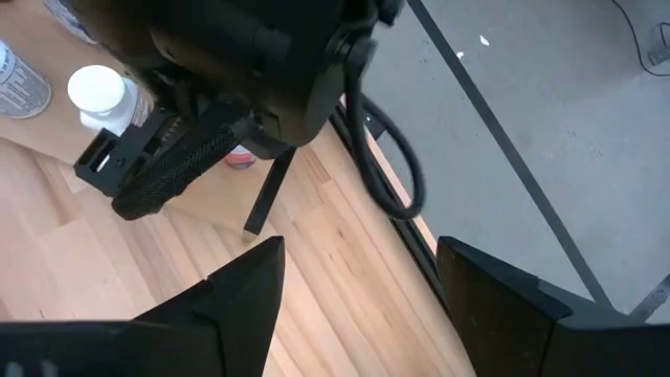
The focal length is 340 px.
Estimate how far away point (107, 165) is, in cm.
20.1
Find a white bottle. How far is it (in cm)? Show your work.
Location: (106, 95)
Edge pixels: (90, 128), (121, 76)
Apparent size = √((121 − 90)² + (128 − 76)²) = 61 px
True size ≈ 5.1 cm
Depth = focal length × true size ÷ apparent size = 340 × 5.1 ÷ 61 = 28.4 cm
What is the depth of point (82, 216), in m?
0.35
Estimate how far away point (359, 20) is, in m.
0.12
